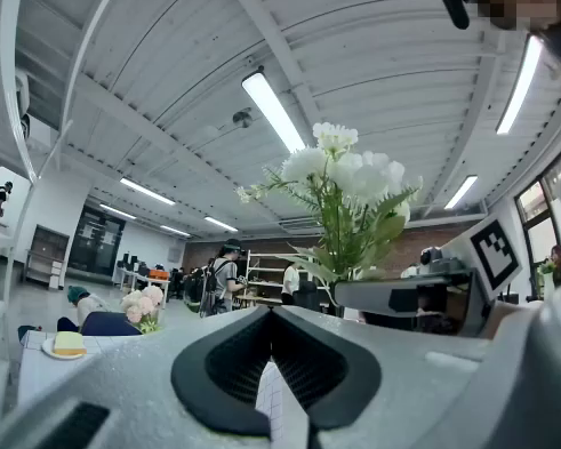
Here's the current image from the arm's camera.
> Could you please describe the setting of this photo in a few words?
A large indoor workspace or lab
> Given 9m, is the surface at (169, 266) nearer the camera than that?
yes
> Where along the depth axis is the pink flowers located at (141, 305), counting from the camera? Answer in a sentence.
The pink flowers located at (141, 305) lies at roughly 0.33m from the camera.
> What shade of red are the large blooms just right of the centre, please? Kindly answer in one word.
White
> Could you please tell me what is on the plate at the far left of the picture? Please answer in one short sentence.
It is a yellow, block-shaped item that looks like a sponge or a slice of cake.
